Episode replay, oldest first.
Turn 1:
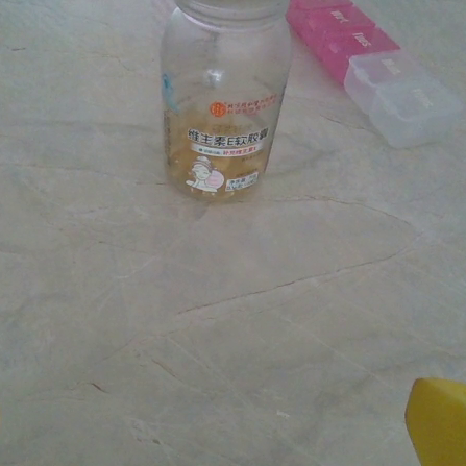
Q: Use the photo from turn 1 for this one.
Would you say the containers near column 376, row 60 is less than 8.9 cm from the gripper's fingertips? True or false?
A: false
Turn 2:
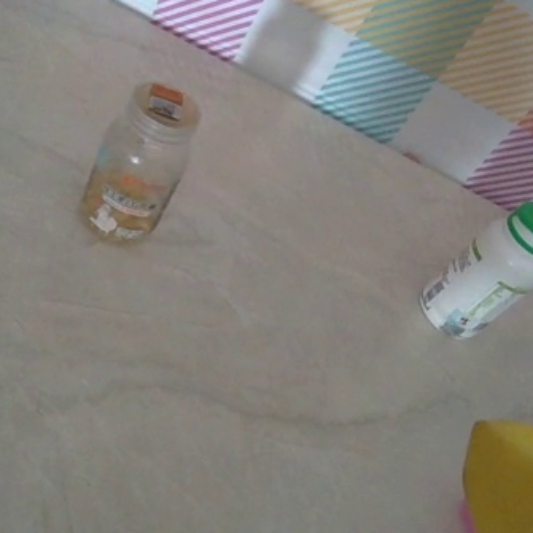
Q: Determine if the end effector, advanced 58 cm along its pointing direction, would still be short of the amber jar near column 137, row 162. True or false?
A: false
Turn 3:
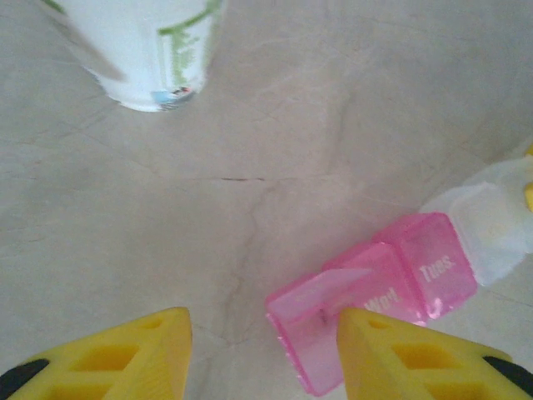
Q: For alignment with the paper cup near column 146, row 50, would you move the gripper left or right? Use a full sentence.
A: The side of the gripper that the paper cup near column 146, row 50 is on is the left.
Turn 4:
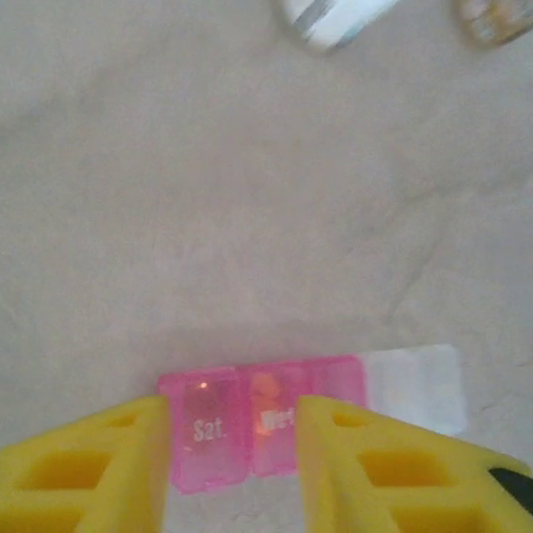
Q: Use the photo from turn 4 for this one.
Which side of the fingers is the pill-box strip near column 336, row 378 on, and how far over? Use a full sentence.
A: The left/right gap between the gripper fingers and the pill-box strip near column 336, row 378 measures 4.3 cm to the right.
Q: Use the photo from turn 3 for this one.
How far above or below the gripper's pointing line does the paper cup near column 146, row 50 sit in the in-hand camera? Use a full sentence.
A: The up/down move of the end effector in its own frame that lines it up with the paper cup near column 146, row 50 is 7.1 cm up.
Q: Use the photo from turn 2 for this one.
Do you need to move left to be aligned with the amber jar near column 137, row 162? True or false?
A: true
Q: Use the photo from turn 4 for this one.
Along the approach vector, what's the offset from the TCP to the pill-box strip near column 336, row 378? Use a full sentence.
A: Ignoring sideways offset, the pill-box strip near column 336, row 378 is ahead of the fingertips along the tool axis by 8.3 cm.
